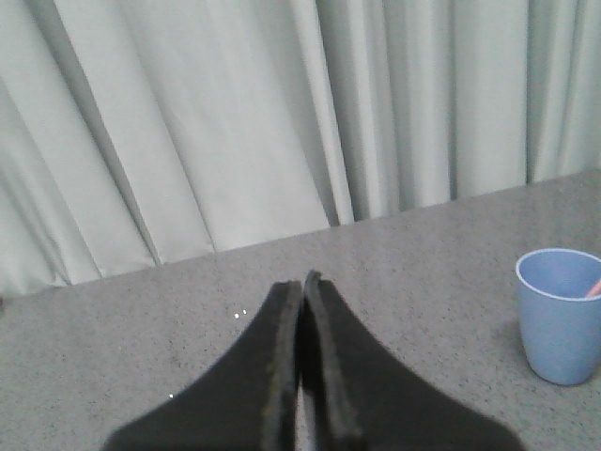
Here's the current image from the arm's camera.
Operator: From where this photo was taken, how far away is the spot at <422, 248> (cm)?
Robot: The distance between the lens and the spot at <422, 248> is 67 cm.
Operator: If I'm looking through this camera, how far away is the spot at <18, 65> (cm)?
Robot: The distance between the lens and the spot at <18, 65> is 59 cm.
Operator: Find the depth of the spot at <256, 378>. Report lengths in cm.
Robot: From the lens, the spot at <256, 378> is about 7 cm away.
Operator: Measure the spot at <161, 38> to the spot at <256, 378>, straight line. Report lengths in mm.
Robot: The straight-line distance between the spot at <161, 38> and the spot at <256, 378> is 655 mm.
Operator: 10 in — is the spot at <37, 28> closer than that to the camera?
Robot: no
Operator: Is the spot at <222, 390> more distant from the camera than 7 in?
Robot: no
